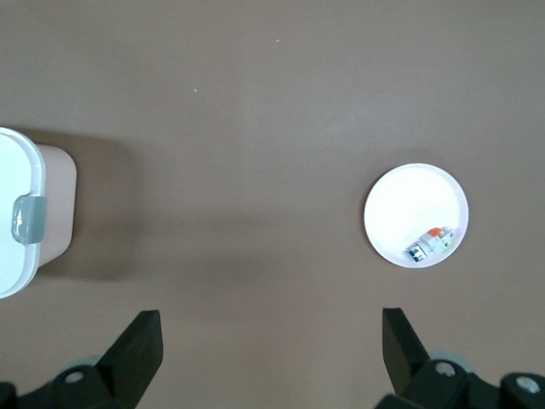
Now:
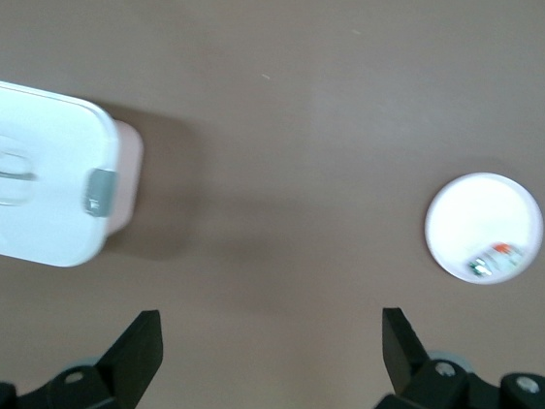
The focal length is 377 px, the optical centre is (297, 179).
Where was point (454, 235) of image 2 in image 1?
[391, 225]
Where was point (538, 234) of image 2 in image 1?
[466, 215]
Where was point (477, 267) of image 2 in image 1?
[415, 253]
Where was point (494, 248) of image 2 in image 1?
[429, 233]
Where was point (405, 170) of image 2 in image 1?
[339, 167]
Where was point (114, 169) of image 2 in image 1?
[41, 194]
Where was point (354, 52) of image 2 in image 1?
[278, 60]
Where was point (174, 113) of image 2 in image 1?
[106, 134]
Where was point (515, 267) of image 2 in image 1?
[447, 247]
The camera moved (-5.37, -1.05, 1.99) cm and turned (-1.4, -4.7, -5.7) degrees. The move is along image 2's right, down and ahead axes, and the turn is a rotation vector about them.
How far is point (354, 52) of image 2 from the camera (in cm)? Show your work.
In image 1: (278, 60)
Lens distortion: small
Corrected for the turn = (278, 60) rotated by (1.4, 4.7, 5.7) degrees = (321, 50)
Shift in x = 321 - 354 = -33 px
Pixels from centre = 321 - 297 = 24 px
Depth = (focal length * move right - pixels from centre * move ahead) / shift = (377 * (-5.37) - 24 * 1.99) / (-33) = (-2024.49 - 47.76) / (-33) = -2072.25 / (-33) = 62.8 cm
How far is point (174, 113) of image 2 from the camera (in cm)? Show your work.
In image 1: (106, 134)
Lens distortion: small
Corrected for the turn = (106, 134) rotated by (1.4, 4.7, 5.7) degrees = (148, 110)
Shift in x = 148 - 174 = -26 px
Pixels from centre = 148 - 297 = -149 px
Depth = (focal length * move right - pixels from centre * move ahead) / shift = (377 * (-5.37) - (-149) * 1.99) / (-26) = (-2024.49 - (-296.51)) / (-26) = -1727.98 / (-26) = 66.5 cm
